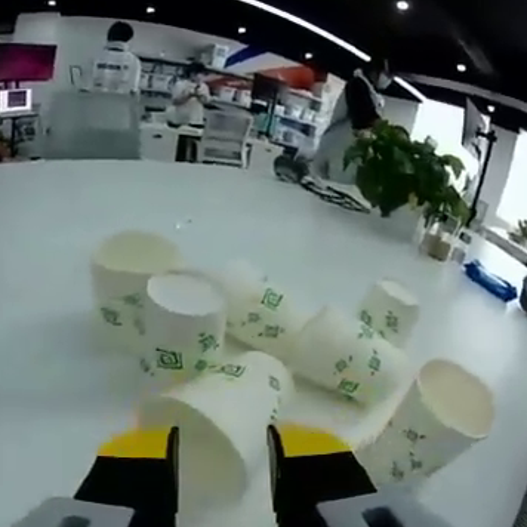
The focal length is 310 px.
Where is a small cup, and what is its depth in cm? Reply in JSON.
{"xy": [185, 310], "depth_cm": 18.1}
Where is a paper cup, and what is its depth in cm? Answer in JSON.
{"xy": [132, 256], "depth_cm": 23.0}
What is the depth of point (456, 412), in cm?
15.7
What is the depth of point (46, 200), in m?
0.536
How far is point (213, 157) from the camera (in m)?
2.951
